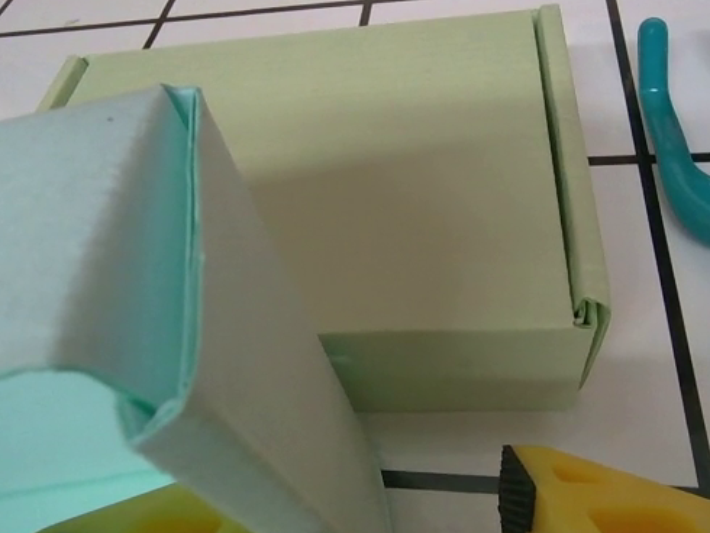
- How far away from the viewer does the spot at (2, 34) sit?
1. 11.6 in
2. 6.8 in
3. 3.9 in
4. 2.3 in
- 1
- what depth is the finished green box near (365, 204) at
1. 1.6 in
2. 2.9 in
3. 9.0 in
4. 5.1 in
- 4
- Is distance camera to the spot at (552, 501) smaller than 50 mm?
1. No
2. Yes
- 1
